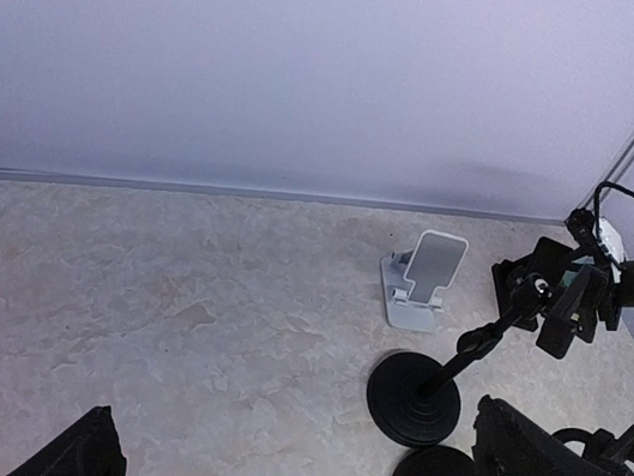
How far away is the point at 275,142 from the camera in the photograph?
1.849ft

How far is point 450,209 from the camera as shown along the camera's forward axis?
0.74 metres

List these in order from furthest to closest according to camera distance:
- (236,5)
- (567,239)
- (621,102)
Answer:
(567,239) > (621,102) > (236,5)

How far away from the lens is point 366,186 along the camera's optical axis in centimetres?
66.0

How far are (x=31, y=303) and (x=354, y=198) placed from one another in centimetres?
48.6

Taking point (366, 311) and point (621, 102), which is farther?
point (621, 102)

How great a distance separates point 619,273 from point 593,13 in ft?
1.29

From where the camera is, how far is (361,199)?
26.55 inches

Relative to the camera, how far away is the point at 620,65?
0.57 metres

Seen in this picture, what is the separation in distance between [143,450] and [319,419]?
171 mm

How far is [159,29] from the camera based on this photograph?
0.41 meters

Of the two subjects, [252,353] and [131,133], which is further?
[131,133]

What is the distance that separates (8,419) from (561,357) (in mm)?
455

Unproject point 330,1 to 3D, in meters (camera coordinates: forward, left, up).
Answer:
(0.432, -0.018, 0.269)

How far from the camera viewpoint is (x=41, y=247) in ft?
1.36

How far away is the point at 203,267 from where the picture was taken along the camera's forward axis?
0.47 m

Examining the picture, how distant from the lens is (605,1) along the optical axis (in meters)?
0.47

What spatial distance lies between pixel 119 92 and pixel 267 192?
0.26 meters

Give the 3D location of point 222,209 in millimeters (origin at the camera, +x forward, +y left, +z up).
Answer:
(547, 124, 38)

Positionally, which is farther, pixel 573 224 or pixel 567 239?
pixel 567 239

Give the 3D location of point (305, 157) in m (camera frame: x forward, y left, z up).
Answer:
(0.594, 0.017, 0.114)

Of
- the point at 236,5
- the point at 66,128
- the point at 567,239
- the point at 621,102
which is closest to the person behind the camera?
the point at 236,5

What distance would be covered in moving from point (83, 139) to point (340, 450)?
1.591ft
